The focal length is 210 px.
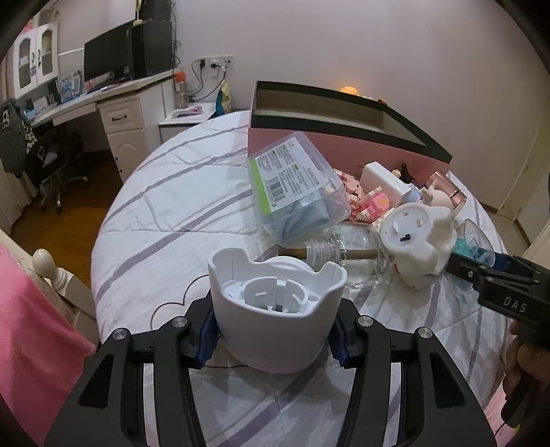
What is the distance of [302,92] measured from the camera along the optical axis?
13.79 inches

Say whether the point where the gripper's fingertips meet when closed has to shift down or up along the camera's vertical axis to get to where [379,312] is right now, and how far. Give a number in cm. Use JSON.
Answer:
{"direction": "down", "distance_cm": 2.2}

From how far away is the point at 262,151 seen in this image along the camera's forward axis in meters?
0.180

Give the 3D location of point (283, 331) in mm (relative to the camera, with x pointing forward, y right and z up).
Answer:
(70, 5, -38)

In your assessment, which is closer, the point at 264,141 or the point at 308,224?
the point at 308,224

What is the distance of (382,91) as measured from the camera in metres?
1.099

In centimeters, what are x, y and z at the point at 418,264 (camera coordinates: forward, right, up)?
(10.1, 8.7, -2.2)

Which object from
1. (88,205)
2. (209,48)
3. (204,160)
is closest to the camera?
(204,160)

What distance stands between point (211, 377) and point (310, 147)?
16.7cm

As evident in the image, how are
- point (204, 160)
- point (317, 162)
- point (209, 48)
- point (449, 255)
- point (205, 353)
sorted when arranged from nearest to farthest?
1. point (205, 353)
2. point (449, 255)
3. point (317, 162)
4. point (204, 160)
5. point (209, 48)

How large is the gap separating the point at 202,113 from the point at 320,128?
45.06 inches

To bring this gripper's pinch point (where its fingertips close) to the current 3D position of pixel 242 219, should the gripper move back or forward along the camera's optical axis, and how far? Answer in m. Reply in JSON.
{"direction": "forward", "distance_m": 0.033}

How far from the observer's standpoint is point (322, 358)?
0.098 metres

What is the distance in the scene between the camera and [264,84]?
0.335m

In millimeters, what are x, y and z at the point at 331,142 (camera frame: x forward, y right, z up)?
(198, 63, 86)

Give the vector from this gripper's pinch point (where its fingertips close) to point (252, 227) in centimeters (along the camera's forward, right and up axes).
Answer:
(2.9, -1.3, 3.4)

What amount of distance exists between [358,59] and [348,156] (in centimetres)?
134.1

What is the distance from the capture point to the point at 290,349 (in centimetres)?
7.4

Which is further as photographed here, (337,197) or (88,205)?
(88,205)

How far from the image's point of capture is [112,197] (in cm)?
117.7

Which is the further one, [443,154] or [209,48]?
[209,48]

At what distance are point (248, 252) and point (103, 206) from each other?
1.485 m

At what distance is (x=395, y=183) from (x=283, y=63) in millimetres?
1321

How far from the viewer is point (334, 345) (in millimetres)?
77

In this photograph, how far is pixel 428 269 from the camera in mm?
98

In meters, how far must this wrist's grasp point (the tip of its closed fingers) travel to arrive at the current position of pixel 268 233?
0.039
